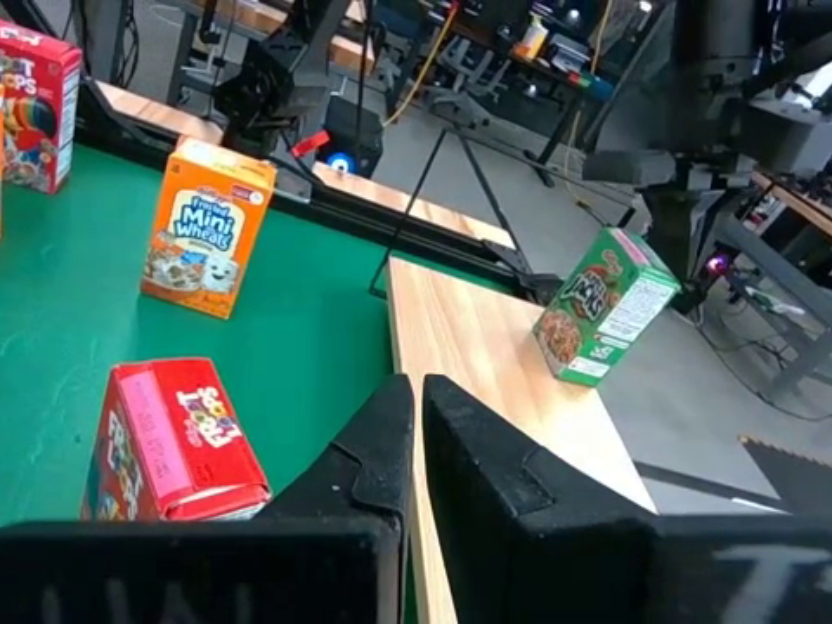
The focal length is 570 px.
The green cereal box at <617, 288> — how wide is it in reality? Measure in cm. 7.8
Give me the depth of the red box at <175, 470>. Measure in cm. 19.6
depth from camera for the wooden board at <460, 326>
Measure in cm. 50.6
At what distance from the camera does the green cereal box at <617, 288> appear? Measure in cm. 44.8
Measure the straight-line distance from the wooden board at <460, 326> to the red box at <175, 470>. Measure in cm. 34.4
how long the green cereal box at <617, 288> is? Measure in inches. 5.0
